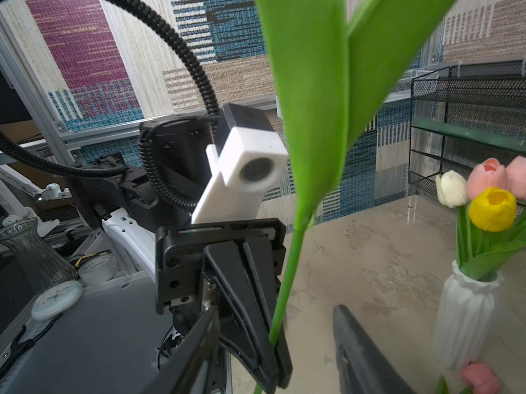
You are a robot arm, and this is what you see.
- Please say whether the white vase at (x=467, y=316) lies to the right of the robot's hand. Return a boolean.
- true
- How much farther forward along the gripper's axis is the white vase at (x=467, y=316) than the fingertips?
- approximately 5.7 inches
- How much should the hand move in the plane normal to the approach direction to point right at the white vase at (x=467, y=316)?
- 10.4 inches to the right; 7.5 inches down
